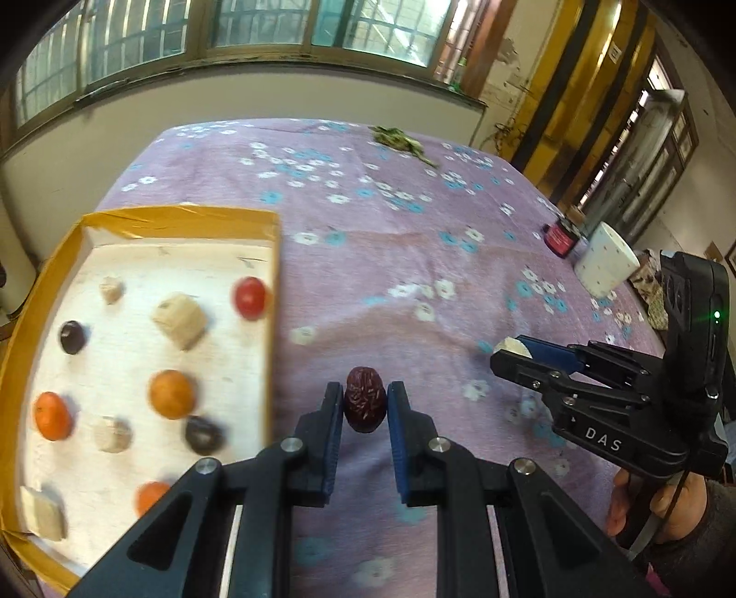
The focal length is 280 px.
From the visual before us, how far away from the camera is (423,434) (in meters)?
0.08

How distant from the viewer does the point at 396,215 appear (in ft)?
1.07

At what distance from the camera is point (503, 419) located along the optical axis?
19.9cm

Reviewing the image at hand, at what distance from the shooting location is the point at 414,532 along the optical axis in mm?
140

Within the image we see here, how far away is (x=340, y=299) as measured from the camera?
23.6 centimetres

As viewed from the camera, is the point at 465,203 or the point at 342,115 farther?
the point at 342,115

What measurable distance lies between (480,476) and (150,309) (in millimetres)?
241

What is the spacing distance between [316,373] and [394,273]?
128 millimetres

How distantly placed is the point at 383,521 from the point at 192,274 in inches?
9.46

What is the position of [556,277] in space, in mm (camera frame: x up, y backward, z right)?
(59, -351, 291)

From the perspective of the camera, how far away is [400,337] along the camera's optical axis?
22.5cm

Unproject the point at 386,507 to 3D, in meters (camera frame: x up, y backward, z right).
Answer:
(-0.120, -0.148, 0.014)

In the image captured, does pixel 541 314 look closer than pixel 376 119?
Yes

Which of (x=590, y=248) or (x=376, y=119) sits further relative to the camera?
(x=376, y=119)

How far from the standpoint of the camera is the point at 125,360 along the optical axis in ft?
0.50

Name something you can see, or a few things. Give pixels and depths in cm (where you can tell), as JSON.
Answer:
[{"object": "wrinkled dark red date", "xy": [365, 398], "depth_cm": 11.3}, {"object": "white dotted cup", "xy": [605, 261]}, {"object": "yellow tray", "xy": [184, 213], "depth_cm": 20.6}, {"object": "dark red jar", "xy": [561, 238], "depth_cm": 37.7}, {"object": "purple flowered cloth", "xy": [414, 257], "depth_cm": 28.6}]

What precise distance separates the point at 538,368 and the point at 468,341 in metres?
0.09

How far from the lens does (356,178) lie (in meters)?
0.37
